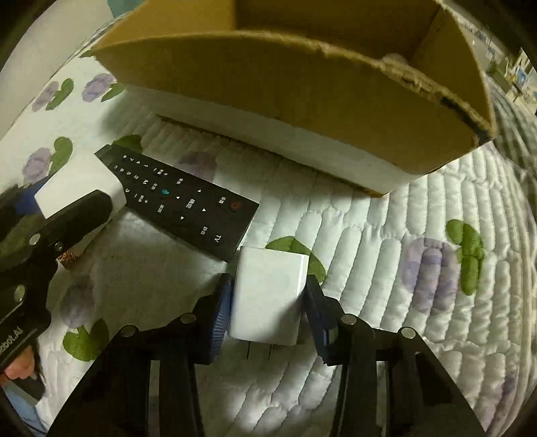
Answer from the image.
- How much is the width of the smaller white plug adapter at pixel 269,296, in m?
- 0.035 metres
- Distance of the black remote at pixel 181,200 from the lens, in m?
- 0.122 metres
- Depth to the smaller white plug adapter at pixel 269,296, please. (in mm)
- 104 millimetres
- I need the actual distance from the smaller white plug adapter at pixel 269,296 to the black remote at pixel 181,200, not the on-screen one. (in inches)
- 3.1 inches
